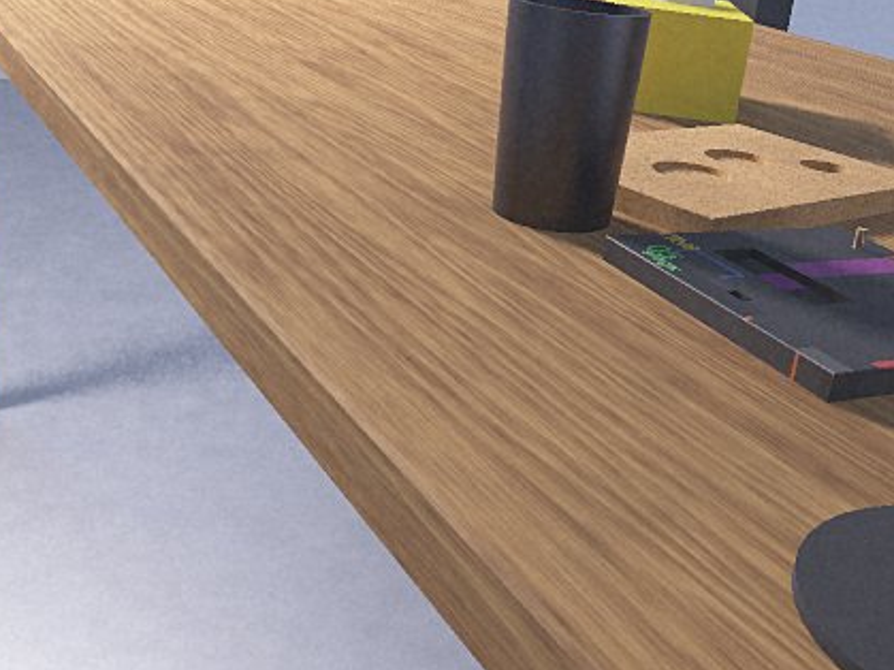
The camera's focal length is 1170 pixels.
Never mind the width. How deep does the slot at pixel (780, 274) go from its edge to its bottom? 4 millimetres.
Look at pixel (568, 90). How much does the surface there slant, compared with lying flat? 88°.
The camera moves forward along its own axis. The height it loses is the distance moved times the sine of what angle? 22°.
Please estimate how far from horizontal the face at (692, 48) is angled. 90°.
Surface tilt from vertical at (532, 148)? 2°.
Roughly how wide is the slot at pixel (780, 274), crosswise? 23 millimetres.
